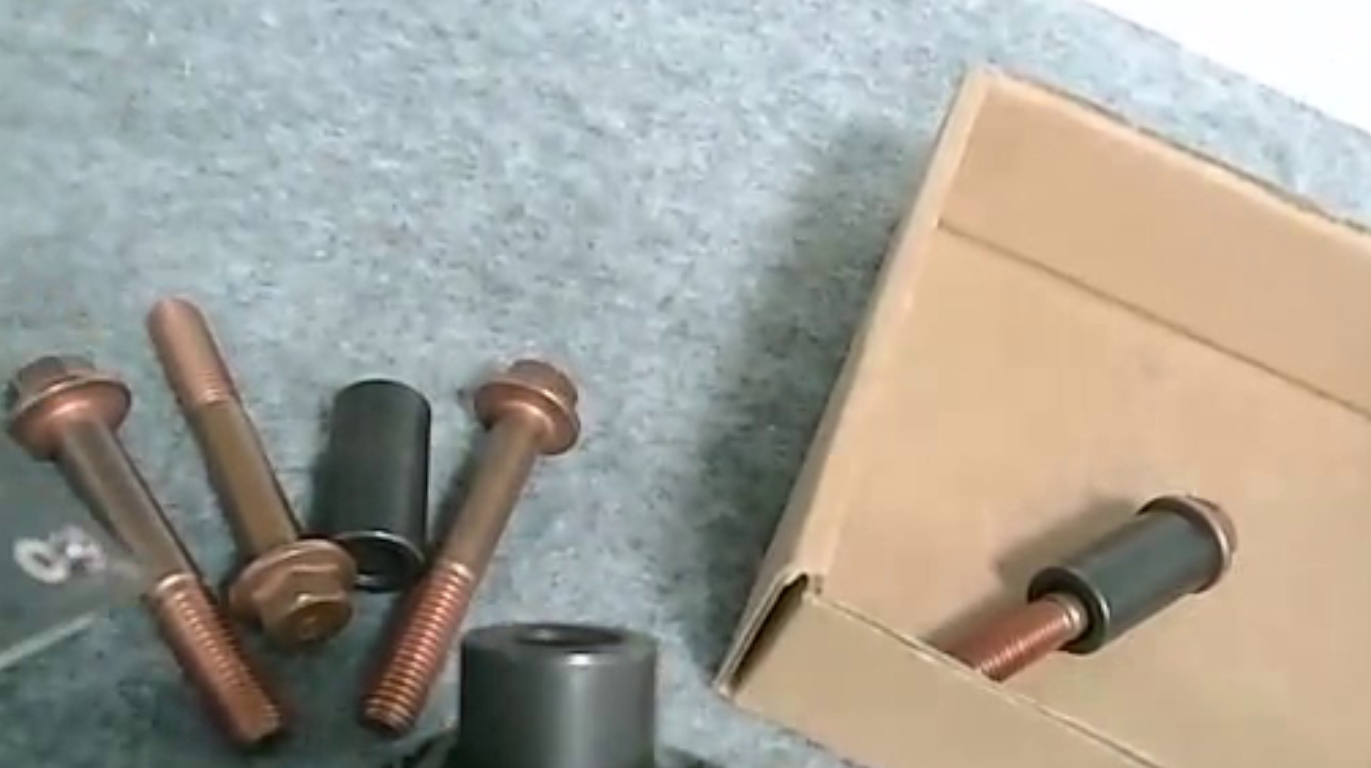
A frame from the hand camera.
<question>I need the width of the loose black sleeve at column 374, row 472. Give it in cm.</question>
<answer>2.0 centimetres</answer>
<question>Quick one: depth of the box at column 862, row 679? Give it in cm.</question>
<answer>18.8 centimetres</answer>
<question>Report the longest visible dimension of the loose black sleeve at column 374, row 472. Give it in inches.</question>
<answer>1.4 inches</answer>
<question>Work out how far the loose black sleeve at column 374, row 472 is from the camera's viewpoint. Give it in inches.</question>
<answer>7.9 inches</answer>
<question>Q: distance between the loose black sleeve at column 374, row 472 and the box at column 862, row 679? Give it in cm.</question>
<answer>8.5 centimetres</answer>
